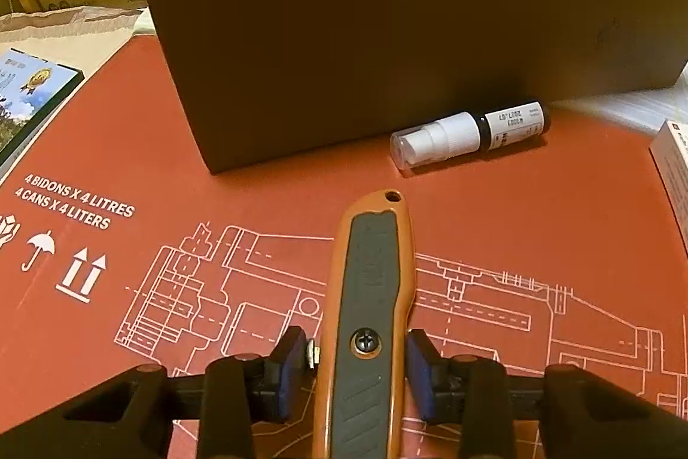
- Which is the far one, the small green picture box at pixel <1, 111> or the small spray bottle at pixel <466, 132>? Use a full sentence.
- Between the small green picture box at pixel <1, 111> and the small spray bottle at pixel <466, 132>, the one lying at greater depth is the small green picture box.
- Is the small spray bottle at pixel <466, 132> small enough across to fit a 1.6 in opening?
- yes
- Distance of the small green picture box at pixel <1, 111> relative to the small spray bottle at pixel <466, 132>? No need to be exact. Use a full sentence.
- A string stretched from the small spray bottle at pixel <466, 132> to the small green picture box at pixel <1, 111> would measure 64 cm.
